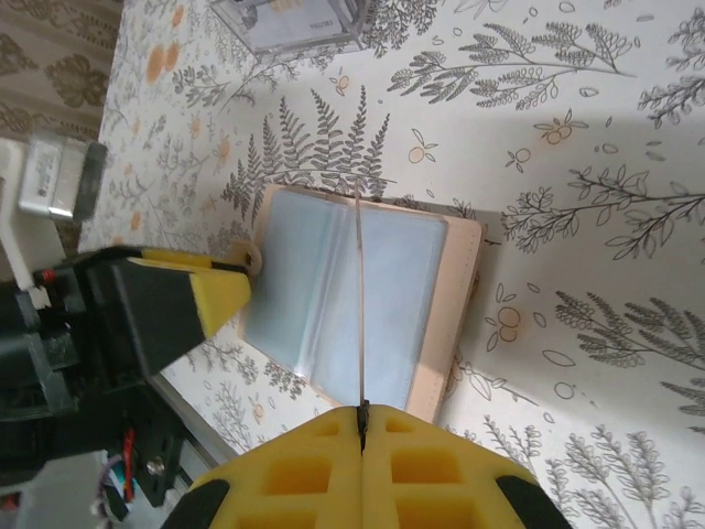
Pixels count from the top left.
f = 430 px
[request] Identify whichever of the thin leaf at 360,309 and the spot at 262,267 lies farther from the camera. Format: JSON
[reply] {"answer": "spot at 262,267"}
[request] Identify whichever of the spot at 145,171 and the spot at 278,93 lies farther from the camera. Format: JSON
[reply] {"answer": "spot at 145,171"}
[request] Identify whichever of the spot at 378,21 and the spot at 534,118 lies farther from the camera. Format: JSON
[reply] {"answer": "spot at 378,21"}
[request] Identify whichever of the spot at 619,85 and the spot at 179,106 lies farther from the camera. Format: JSON
[reply] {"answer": "spot at 179,106"}
